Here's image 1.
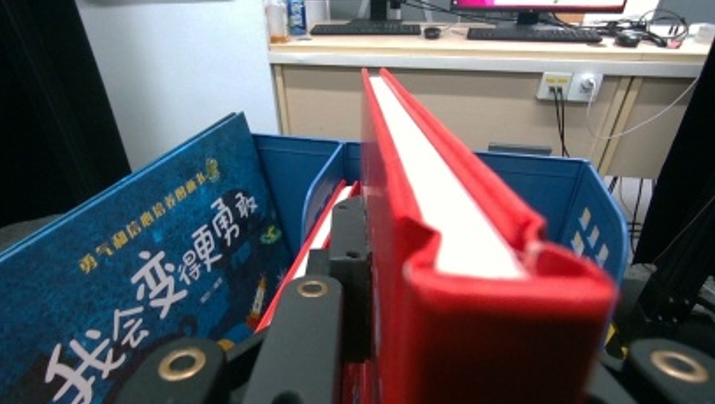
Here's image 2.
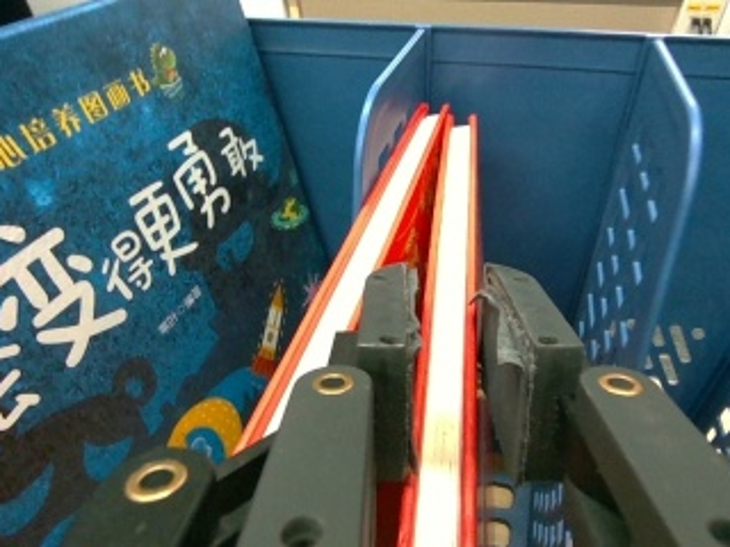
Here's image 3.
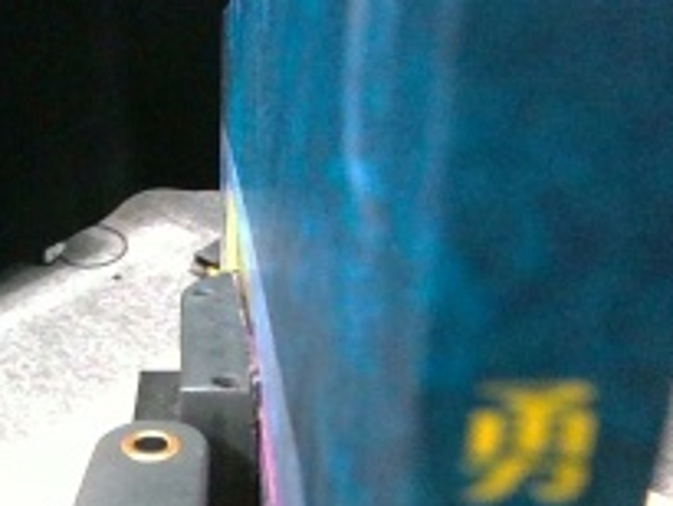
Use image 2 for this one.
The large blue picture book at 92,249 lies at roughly 0.14m from the camera.
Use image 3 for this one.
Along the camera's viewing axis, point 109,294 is 1.66m out.
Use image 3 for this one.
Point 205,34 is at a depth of 1.53m.
